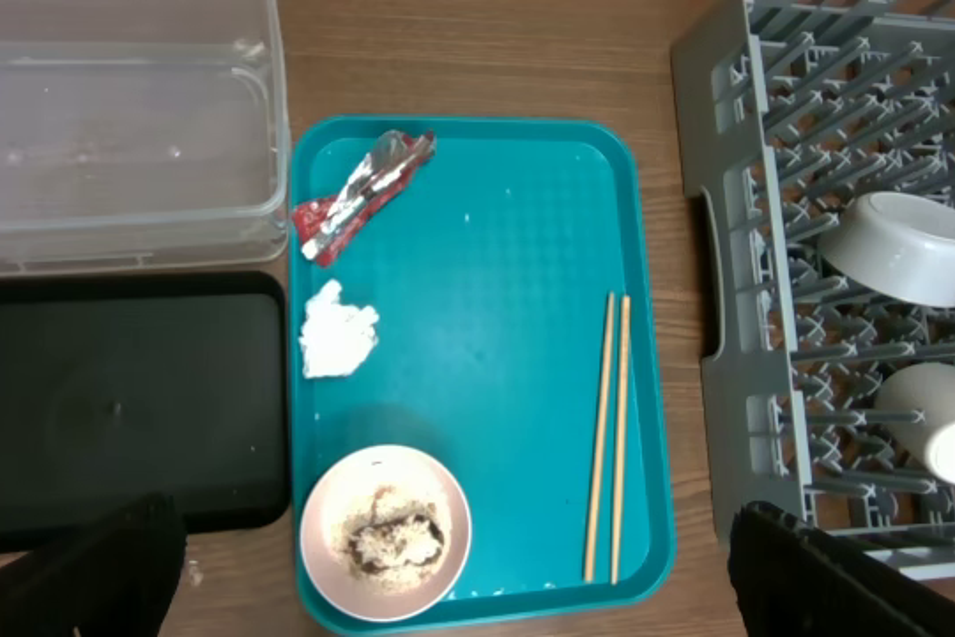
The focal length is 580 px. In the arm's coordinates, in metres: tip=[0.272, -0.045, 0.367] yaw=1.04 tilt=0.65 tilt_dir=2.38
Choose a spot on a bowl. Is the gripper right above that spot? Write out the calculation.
Bowl: at (384, 468)
Going straight down, the gripper lands at: (377, 446)
Offset right in the image ≈ 0.007 m
Offset up in the image ≈ -0.017 m
Image right, in the arm's axes = (cos(yaw), sin(yaw)) = (cos(1.04), sin(1.04)) = (0.506, 0.862)
Image up, in the arm's axes = (-sin(yaw), cos(yaw)) = (-0.862, 0.506)
Move = offset right × image right + offset up × image up = 0.007 × (0.506, 0.862) + (-0.017) × (-0.862, 0.506) = (0.018, -0.003) m
Goal = tip + move = (0.272, -0.045) + (0.018, -0.003) = (0.290, -0.048) m
Distance to move = √(0.018² + (-0.003)²) = 0.018 m
Lined up (within 0.02 m)? 0.018 < 0.02, so yes
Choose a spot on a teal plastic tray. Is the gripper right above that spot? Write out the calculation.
Teal plastic tray: at (487, 262)
Going straight down, the gripper lands at: (377, 446)
Offset right in the image ≈ 0.090 m
Offset up in the image ≈ 0.154 m
Image right, in the arm's axes = (cos(yaw), sin(yaw)) = (cos(1.04), sin(1.04)) = (0.506, 0.862)
Image up, in the arm's axes = (-sin(yaw), cos(yaw)) = (-0.862, 0.506)
Move = offset right × image right + offset up × image up = 0.090 × (0.506, 0.862) + 0.154 × (-0.862, 0.506) = (-0.087, 0.156) m
Goal = tip + move = (0.272, -0.045) + (-0.087, 0.156) = (0.185, 0.111) m
Distance to move = √((-0.087)² + 0.156²) = 0.179 m
Lined up (within 0.02 m)? 0.179 ≥ 0.02, so no
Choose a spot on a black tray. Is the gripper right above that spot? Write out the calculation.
Black tray: at (91, 388)
Going straight down, the gripper lands at: (377, 446)
Offset right in the image ≈ -0.214 m
Offset up in the image ≈ 0.039 m
Image right, in the arm's axes = (cos(yaw), sin(yaw)) = (cos(1.04), sin(1.04)) = (0.506, 0.862)
Image up, in the arm's axes = (-sin(yaw), cos(yaw)) = (-0.862, 0.506)
Move = offset right × image right + offset up × image up = -0.214 × (0.506, 0.862) + 0.039 × (-0.862, 0.506) = (-0.142, -0.165) m
Goal = tip + move = (0.272, -0.045) + (-0.142, -0.165) = (0.130, -0.210) m
Distance to move = √((-0.142)² + (-0.165)²) = 0.218 m
Lined up (within 0.02 m)? 0.218 ≥ 0.02, so no
